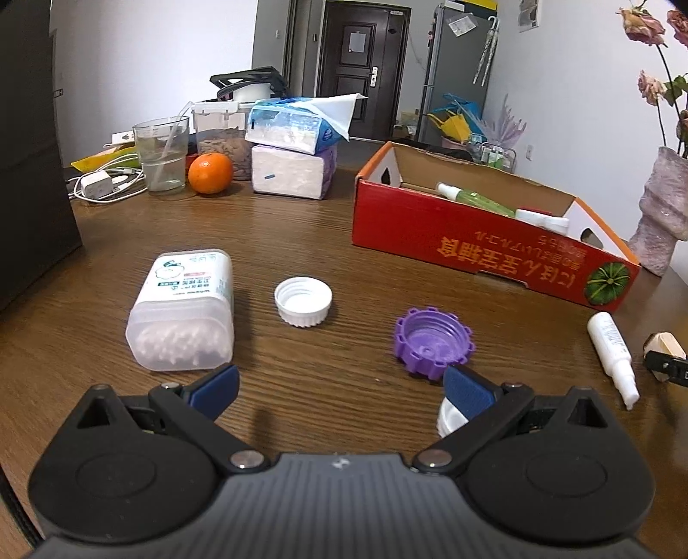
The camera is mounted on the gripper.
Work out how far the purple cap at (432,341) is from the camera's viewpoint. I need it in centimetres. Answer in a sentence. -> I'd say 20.8 centimetres.
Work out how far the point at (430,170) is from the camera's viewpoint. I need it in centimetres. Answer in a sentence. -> I'd say 46.9 centimetres.
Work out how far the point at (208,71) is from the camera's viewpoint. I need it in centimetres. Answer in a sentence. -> I'd say 208.7 centimetres.
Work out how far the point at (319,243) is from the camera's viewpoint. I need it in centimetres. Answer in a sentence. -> I'd say 32.4 centimetres.
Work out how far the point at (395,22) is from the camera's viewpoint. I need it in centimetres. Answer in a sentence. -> I'd say 324.6 centimetres.
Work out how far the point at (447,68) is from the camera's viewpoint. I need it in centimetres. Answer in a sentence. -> I'd say 226.8 centimetres.
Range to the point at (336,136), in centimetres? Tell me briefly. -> 39.8 centimetres, roughly.
